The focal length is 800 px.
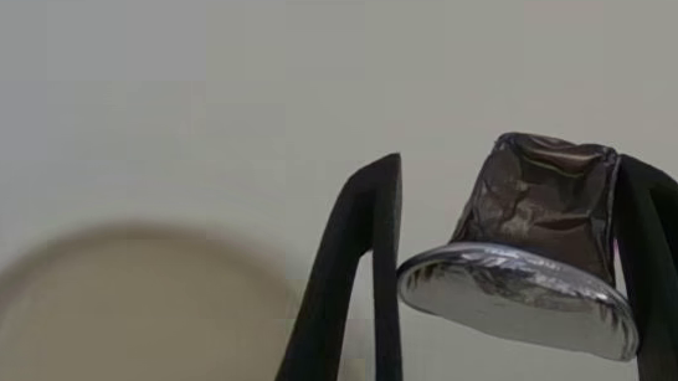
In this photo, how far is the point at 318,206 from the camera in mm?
358

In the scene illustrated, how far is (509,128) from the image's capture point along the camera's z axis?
0.34 meters

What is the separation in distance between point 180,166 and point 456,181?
12.6cm

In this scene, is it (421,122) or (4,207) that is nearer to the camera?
(421,122)

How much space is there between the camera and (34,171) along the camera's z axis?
1.305 ft

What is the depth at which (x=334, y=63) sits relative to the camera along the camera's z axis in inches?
14.19

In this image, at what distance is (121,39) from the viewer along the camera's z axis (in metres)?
0.39

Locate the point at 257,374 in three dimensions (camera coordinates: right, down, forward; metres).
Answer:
(-0.034, 0.081, 0.356)

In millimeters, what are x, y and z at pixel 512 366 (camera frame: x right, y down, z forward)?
(74, 75, 330)

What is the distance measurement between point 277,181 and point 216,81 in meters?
0.05

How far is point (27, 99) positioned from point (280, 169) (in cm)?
12.8

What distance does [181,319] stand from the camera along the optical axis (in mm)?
366

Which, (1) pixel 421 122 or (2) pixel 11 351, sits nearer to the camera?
(1) pixel 421 122

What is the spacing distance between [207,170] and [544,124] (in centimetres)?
15.1

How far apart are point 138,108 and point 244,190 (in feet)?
0.21

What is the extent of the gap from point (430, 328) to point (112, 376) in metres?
0.15

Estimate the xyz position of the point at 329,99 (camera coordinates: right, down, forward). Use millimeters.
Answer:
(-3, -40, 360)

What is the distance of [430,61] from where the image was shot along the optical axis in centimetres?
34.8

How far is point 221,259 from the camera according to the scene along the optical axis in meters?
0.36

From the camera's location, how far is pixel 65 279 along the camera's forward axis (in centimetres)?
37.7
